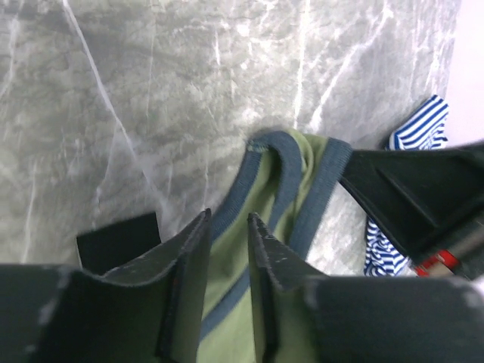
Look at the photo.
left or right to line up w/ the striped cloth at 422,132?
right

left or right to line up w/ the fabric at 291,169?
right

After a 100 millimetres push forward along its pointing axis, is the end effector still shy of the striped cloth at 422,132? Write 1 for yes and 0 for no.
1

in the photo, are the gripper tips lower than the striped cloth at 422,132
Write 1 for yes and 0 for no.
1

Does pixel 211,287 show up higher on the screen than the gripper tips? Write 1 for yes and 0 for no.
0

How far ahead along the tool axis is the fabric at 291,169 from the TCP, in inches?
1.8

